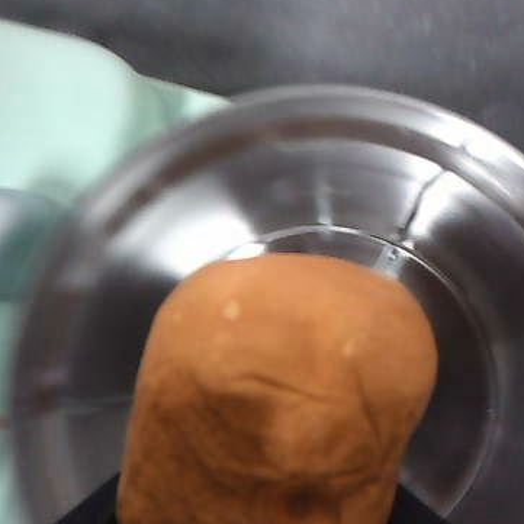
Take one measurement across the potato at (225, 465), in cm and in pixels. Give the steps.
Physical size ≈ 4.0 cm
Opposite edges: (129, 438), (388, 512)
Size in the image = √((388 − 129)² + (512 − 438)²) = 269 px
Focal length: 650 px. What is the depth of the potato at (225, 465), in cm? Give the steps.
Distance from the camera = focal length × physical size ÷ size in the image = 650 × 4.0 ÷ 269 = 9.7 cm
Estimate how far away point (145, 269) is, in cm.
16.6
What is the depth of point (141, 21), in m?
0.317
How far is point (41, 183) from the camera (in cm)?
20.9
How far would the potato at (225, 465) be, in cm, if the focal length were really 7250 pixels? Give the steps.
Distance from the camera = focal length × physical size ÷ size in the image = 7250 × 4.0 ÷ 269 = 107.8 cm
